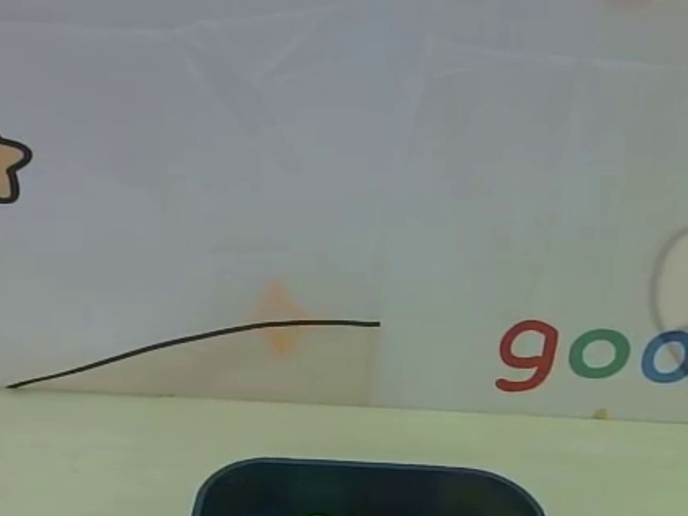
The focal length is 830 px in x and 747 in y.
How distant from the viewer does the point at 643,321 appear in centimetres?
75.3

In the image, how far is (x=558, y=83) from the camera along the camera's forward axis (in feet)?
2.180

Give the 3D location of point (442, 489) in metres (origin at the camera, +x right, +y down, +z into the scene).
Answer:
(0.074, 0.194, 0.616)

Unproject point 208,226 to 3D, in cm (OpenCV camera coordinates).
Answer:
(-11.4, -2.9, 69.5)

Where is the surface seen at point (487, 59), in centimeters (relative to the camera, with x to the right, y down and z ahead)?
(11.1, -17.1, 65.4)

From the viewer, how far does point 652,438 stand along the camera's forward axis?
30.73 inches

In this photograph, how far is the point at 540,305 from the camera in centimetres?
74.3

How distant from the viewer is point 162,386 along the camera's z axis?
0.769m

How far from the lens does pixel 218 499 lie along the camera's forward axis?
0.582m

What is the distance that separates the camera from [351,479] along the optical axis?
624mm

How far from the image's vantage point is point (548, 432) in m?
0.770

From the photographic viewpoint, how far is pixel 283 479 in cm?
62.4

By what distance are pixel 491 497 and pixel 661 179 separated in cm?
32.2
